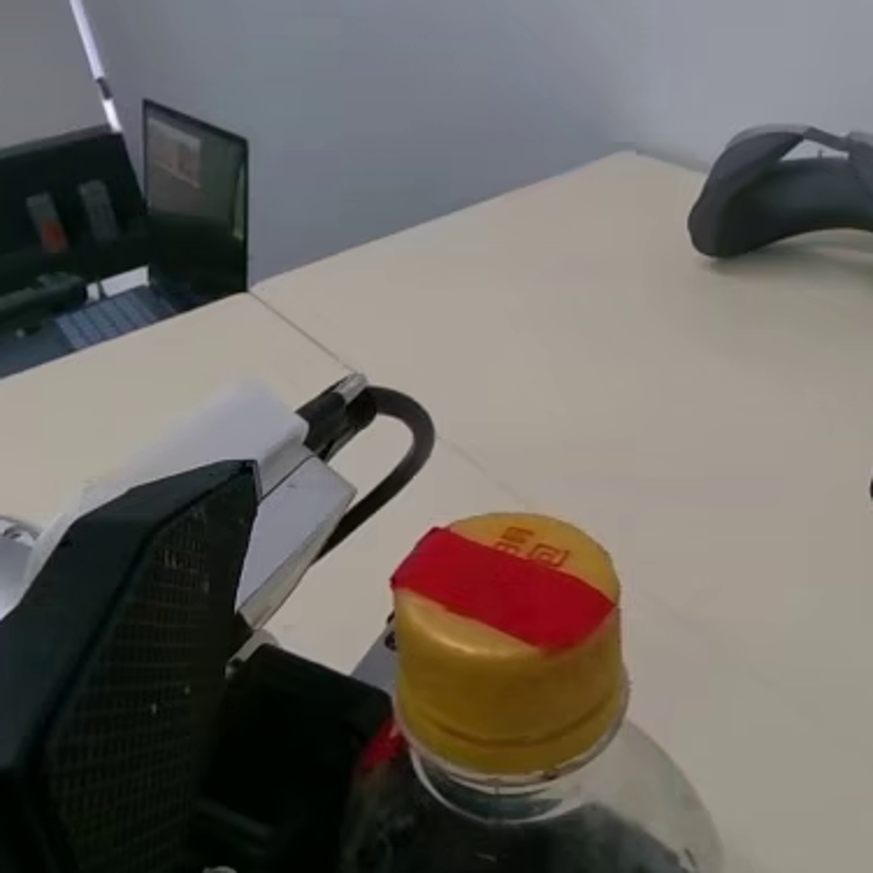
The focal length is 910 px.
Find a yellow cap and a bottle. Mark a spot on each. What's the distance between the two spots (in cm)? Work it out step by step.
Yellow cap: pixel (511, 686), depth ≈ 9.1 cm
Bottle: pixel (521, 825), depth ≈ 10.5 cm
Gap across the image ≈ 2.1 cm
Depth gap = 10.5 - 9.1 = 1.4 cm
Distance = sqrt(gap across the image^2 + depth gap^2) = sqrt(2.1^2 + 1.4^2) = 2.5 cm
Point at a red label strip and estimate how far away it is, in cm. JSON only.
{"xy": [546, 609], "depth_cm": 9.4}
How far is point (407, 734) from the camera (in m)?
0.109
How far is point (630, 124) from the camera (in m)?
0.783
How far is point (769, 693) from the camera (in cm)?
31.0
